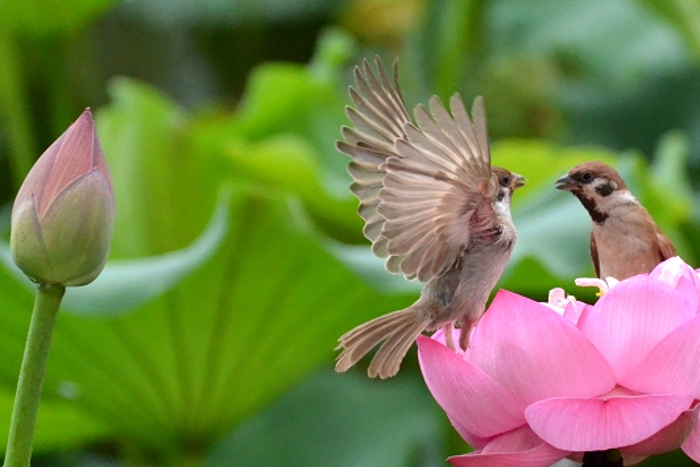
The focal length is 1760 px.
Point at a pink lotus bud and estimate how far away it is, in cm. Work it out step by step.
Pixel: (65, 210)
Edges: (52, 281), (87, 108)
Size in the image = √((87 − 52)² + (281 − 108)²) = 177 px
Actual size ≈ 7.7 cm
Depth = focal length × actual size / size in the image = 1760 × 7.7 / 177 = 76.6 cm
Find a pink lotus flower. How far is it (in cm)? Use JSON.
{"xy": [608, 377], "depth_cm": 79.4}
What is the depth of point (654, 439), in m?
0.778
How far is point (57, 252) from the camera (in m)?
0.761
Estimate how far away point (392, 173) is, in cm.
85.9
